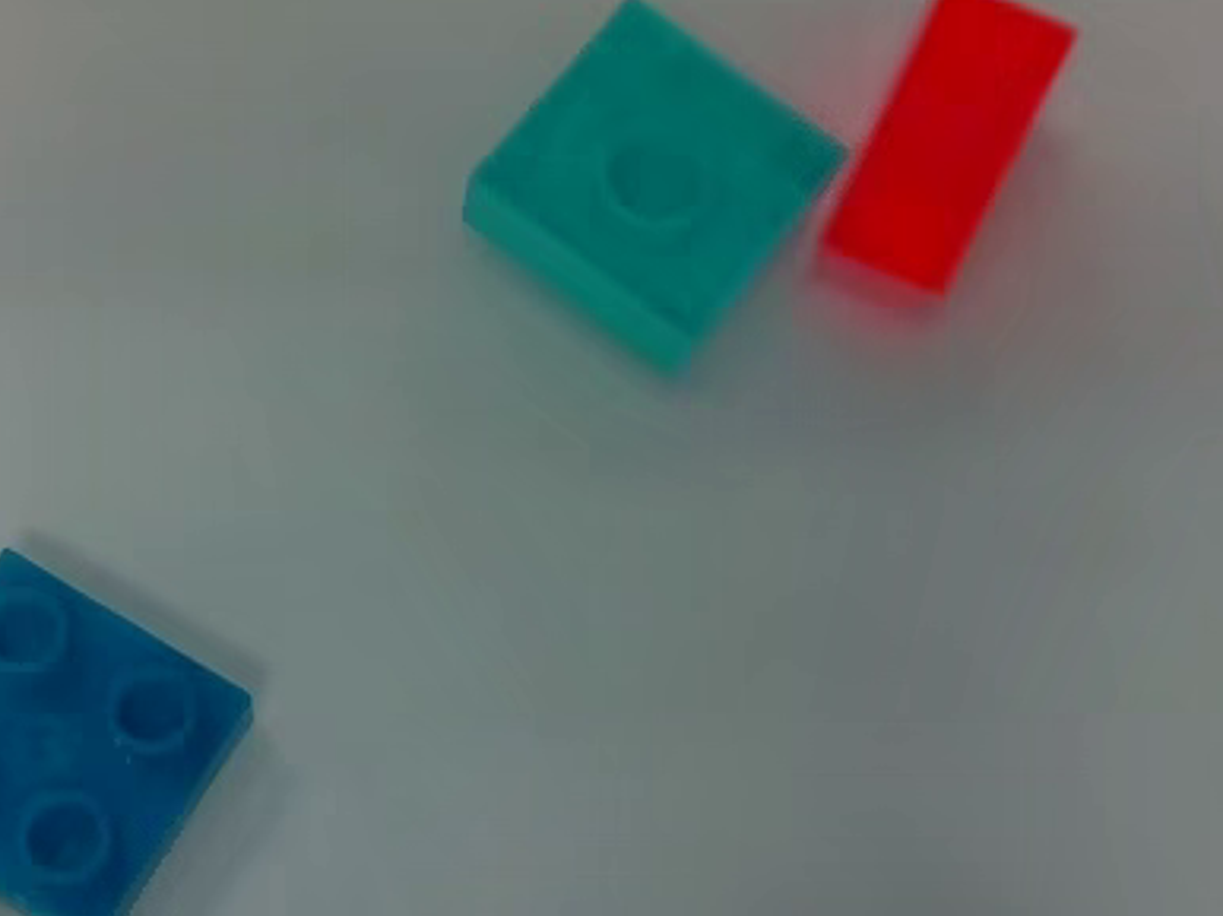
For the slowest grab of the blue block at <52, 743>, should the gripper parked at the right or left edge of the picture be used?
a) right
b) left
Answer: a
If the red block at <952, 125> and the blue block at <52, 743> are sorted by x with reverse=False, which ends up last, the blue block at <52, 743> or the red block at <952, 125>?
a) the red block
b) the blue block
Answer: a
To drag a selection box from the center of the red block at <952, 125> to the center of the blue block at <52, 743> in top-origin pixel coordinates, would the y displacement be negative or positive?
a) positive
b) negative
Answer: a
